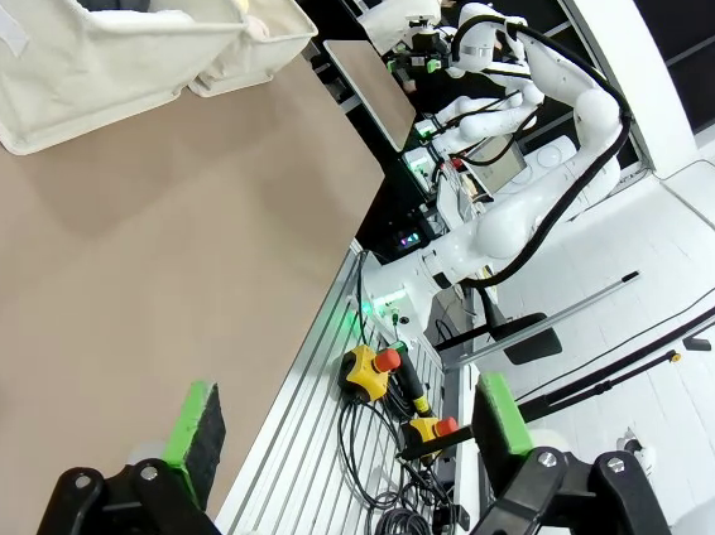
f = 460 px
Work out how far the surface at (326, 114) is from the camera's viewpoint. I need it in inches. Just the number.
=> 37.8
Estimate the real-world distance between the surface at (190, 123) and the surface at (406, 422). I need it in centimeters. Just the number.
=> 71.2
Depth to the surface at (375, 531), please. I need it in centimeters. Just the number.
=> 67.3
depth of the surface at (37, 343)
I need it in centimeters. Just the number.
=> 24.9
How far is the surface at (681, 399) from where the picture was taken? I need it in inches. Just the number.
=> 70.6
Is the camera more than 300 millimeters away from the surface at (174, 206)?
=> yes
